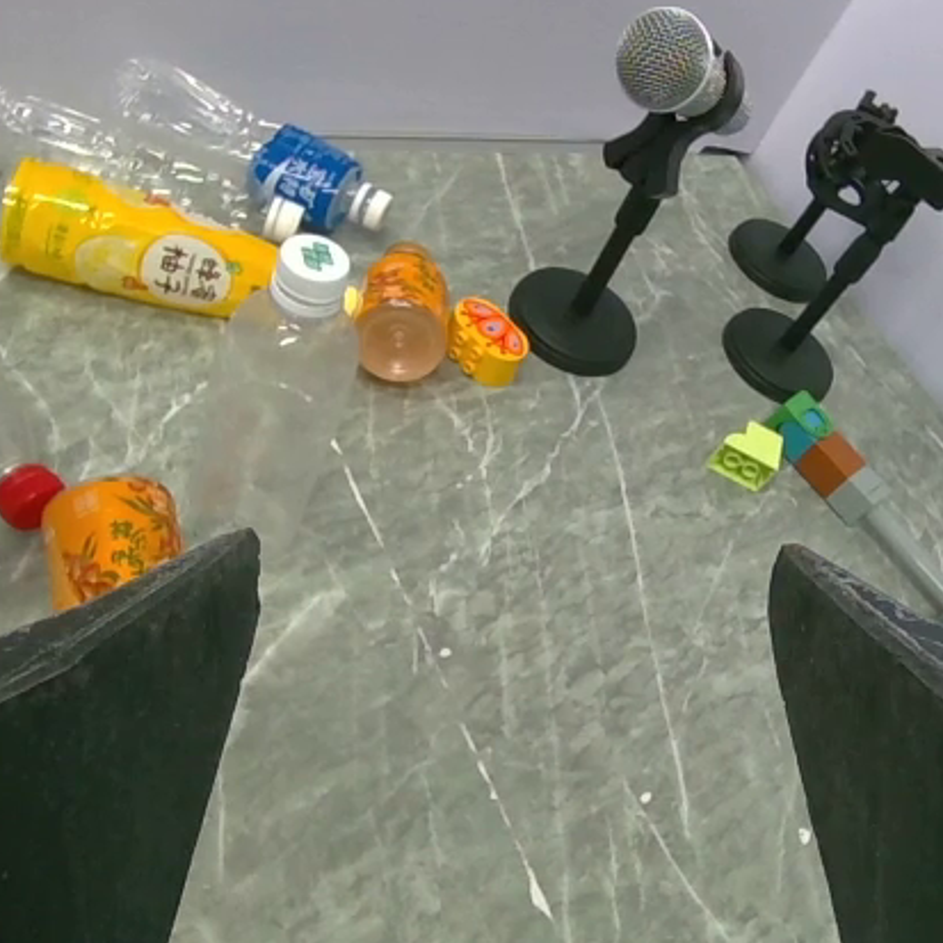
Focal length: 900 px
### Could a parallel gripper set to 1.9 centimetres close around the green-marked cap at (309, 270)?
no

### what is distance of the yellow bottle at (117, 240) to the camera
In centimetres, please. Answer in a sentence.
The yellow bottle at (117, 240) lies at roughly 54 centimetres from the camera.

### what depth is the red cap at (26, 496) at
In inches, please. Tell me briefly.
The red cap at (26, 496) sits 17 inches from the camera.

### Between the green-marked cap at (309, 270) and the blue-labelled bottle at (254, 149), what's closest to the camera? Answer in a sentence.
Depth-wise, of the green-marked cap at (309, 270) and the blue-labelled bottle at (254, 149), the nearer is the green-marked cap.

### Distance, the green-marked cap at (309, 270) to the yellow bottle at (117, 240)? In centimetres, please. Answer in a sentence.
The segment joining the green-marked cap at (309, 270) and the yellow bottle at (117, 240) has a length of 25 centimetres.

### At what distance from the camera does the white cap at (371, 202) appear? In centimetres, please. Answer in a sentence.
Along the camera's viewing axis, the white cap at (371, 202) is 67 centimetres out.

